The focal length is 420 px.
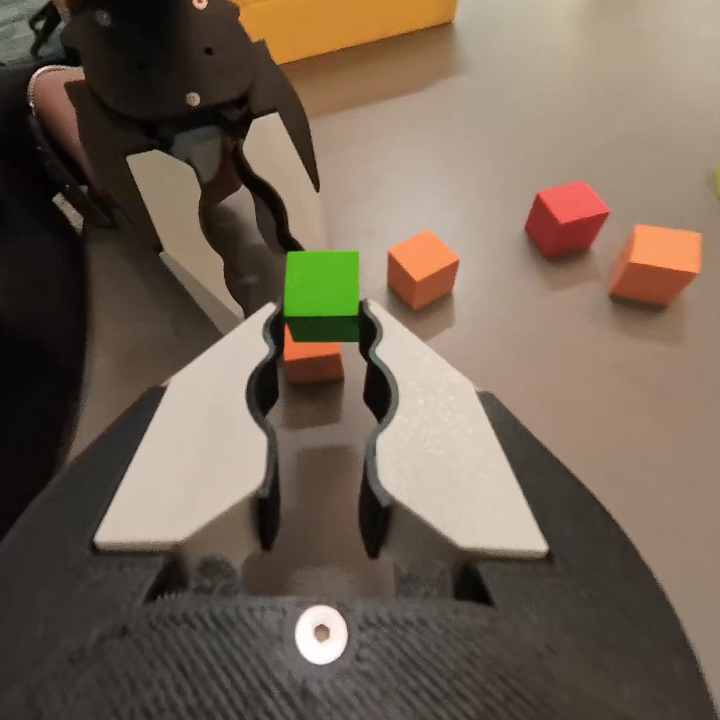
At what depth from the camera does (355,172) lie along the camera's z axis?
0.936ft

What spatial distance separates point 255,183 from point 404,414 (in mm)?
152

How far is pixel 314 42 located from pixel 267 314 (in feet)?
1.150

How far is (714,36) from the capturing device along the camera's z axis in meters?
0.327

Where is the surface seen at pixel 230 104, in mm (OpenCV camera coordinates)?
(-59, -114, 180)

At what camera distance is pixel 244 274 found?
0.813 feet

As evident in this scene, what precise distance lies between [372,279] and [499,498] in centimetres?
18.0

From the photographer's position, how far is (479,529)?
0.225 feet

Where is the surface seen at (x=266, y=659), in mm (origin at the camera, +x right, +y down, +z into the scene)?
(-11, 34, 49)

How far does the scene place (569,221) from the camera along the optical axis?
0.216 m

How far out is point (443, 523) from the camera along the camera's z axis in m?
0.069

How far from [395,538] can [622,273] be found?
190 mm

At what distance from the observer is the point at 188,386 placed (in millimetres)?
91

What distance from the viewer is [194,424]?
82mm

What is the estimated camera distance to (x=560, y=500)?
0.074 m

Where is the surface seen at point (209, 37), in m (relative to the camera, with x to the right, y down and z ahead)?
(-0.065, -0.139, 0.171)

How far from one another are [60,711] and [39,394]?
196 millimetres
